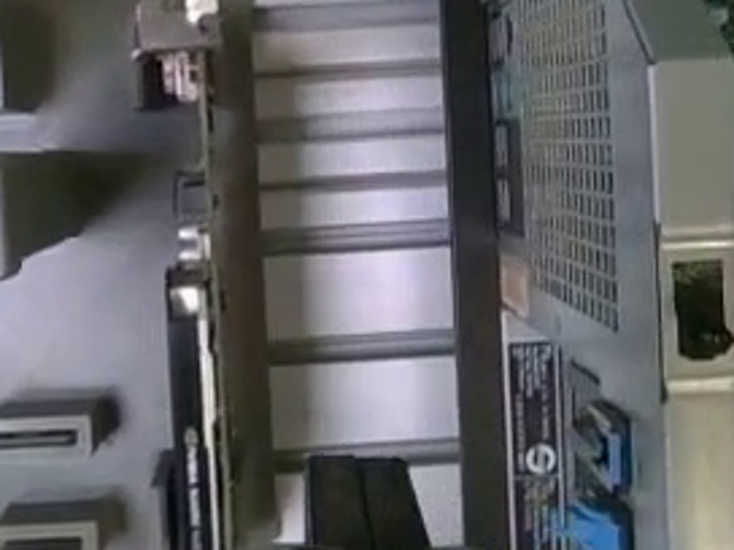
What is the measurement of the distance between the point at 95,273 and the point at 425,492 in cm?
14.0

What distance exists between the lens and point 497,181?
1.178ft

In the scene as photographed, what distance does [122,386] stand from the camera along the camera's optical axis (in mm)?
373

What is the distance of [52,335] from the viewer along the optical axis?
0.37 m

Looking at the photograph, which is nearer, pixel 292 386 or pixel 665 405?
pixel 665 405

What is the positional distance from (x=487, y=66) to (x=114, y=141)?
12.9cm

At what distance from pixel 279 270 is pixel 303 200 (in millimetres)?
26

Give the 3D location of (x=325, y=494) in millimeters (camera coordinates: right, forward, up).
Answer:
(-6, 150, -30)

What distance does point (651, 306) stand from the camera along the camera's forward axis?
22.2 cm

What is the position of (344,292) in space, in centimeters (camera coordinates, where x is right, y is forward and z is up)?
(-0.9, 38.2, -0.6)

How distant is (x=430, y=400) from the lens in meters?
0.39

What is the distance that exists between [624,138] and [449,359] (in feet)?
0.56

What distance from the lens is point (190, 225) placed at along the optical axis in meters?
0.30

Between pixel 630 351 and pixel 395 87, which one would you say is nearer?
pixel 630 351

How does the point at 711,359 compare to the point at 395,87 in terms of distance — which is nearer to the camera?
the point at 711,359

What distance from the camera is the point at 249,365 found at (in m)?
0.38

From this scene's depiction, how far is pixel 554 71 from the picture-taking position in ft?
0.92

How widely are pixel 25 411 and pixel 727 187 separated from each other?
24.2cm

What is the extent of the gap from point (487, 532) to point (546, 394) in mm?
52

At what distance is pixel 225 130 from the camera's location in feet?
1.20

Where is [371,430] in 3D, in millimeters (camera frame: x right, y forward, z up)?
(1, 389, -54)
